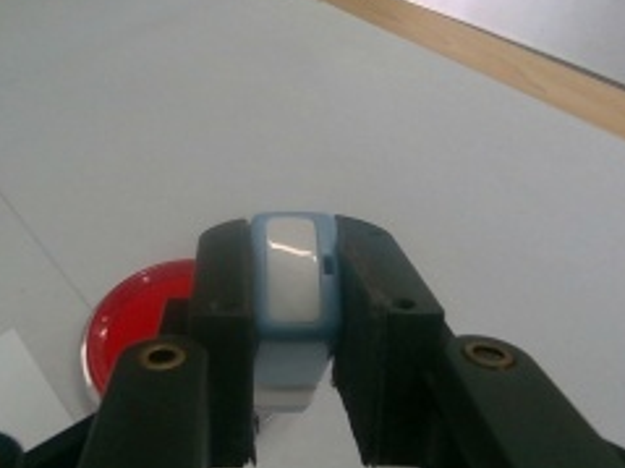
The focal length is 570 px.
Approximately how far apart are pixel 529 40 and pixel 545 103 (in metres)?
1.41

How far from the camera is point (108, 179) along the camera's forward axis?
28.5 cm

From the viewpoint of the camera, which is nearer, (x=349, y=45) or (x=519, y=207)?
(x=519, y=207)

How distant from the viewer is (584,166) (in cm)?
33.3

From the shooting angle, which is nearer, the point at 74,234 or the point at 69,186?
the point at 74,234

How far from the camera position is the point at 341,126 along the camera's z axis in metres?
0.34

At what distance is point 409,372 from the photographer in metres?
0.08

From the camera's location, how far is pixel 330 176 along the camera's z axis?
0.30 meters

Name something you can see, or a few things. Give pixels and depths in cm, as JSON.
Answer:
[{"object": "dish", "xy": [129, 320], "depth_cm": 20.9}]

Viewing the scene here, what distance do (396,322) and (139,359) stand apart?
3.3 cm

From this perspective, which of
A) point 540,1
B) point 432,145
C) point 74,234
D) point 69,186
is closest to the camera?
point 74,234

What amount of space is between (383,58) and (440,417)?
35.9cm

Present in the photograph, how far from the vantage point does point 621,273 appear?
0.28m

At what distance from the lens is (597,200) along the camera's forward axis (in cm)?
31.2

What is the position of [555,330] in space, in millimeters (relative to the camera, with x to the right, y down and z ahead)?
(99, 40, 247)

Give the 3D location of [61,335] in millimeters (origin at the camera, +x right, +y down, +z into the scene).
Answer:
(-100, 41, 216)

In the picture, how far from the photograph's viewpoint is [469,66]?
440mm

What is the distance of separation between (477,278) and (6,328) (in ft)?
0.66
